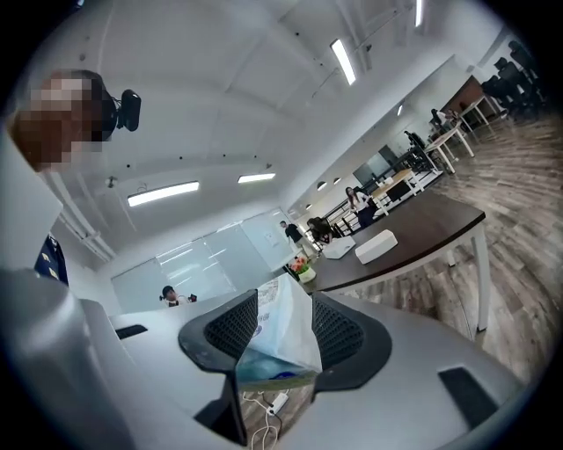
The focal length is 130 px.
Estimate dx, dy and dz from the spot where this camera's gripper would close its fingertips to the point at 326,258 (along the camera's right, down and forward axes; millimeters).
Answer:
(421, 240, 1070)

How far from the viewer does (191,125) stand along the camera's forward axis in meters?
1.751

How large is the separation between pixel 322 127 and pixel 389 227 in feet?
13.102

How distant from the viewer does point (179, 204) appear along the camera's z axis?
288.0 cm

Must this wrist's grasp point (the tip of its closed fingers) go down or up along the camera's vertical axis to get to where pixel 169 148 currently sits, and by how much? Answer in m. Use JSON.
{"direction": "up", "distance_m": 1.516}

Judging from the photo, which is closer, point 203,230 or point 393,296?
point 393,296

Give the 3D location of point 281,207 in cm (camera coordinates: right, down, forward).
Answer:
(0.1, -74.7, 509.3)

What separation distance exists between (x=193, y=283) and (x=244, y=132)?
3.563 meters

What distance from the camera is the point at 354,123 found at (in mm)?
2844

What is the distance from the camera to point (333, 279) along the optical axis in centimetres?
71.2

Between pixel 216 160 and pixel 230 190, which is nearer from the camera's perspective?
pixel 216 160

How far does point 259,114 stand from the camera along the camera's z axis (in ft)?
8.026

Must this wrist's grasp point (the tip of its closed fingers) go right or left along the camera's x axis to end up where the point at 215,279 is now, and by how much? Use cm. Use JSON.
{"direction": "left", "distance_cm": 147.2}

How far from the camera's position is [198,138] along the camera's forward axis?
6.812 ft

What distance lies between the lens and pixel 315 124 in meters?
3.407

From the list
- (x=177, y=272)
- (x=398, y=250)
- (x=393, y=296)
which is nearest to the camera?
(x=398, y=250)

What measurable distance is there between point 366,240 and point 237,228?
3.268 metres

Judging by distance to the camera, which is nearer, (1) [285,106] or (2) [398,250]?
(2) [398,250]

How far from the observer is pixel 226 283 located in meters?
2.739

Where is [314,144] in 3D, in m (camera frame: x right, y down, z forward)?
(1.016, -2.584, 3.704)

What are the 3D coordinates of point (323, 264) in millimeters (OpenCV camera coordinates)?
(358, 321, 1103)

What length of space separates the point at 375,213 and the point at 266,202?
11.341 feet

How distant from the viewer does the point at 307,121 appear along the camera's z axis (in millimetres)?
3398

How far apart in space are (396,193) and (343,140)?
223.1 centimetres

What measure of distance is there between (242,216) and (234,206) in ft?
1.402

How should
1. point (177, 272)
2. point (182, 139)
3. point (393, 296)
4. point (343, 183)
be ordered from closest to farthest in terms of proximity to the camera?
point (393, 296), point (182, 139), point (177, 272), point (343, 183)

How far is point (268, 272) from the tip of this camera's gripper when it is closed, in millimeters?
3500
